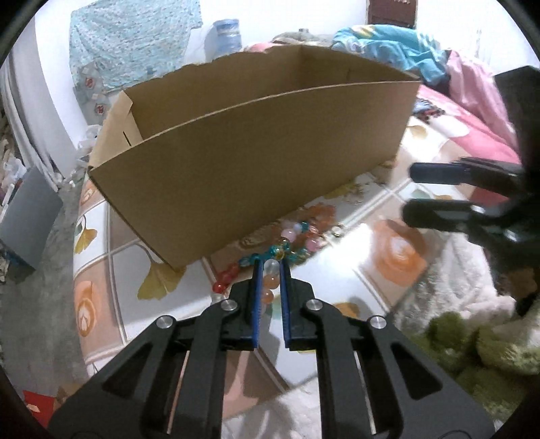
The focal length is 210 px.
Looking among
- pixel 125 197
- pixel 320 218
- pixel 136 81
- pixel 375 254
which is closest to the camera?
pixel 125 197

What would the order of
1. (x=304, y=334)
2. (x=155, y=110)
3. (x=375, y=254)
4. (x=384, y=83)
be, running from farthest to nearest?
(x=155, y=110), (x=375, y=254), (x=384, y=83), (x=304, y=334)

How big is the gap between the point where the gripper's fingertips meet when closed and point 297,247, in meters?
0.038

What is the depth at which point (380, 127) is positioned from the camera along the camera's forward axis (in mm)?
166

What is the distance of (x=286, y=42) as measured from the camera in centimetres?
71.4

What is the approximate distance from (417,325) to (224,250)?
0.176 m

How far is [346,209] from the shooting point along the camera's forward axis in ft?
0.625

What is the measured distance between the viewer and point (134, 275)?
15.3 centimetres

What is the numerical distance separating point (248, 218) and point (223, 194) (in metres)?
0.040

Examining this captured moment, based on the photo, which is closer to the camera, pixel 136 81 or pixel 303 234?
pixel 303 234

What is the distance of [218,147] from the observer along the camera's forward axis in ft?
0.326

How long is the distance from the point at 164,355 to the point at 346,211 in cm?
18.3

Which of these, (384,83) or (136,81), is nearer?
(384,83)

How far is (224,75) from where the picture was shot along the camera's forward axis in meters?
0.262

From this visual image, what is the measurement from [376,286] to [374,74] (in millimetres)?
254

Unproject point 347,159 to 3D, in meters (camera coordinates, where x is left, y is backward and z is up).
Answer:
(-0.069, -0.177, 0.051)

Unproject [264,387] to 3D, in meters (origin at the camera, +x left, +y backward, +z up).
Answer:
(0.005, -0.103, -0.115)

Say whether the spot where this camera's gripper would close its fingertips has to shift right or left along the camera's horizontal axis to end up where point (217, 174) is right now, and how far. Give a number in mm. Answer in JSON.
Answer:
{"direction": "left", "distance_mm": 30}

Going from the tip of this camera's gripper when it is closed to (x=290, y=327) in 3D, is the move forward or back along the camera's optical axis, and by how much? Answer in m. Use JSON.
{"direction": "back", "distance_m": 0.059}

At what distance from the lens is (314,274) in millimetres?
154

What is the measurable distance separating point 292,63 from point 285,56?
0.021 metres

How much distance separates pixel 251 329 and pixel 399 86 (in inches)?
8.33

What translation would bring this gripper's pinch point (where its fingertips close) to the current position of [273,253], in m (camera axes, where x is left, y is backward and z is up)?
(-0.001, -0.021, 0.006)

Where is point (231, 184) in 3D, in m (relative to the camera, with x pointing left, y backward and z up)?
(0.025, -0.124, 0.018)

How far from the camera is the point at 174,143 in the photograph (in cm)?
8.4

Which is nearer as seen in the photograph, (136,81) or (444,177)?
(444,177)

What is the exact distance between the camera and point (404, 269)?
14.9 centimetres
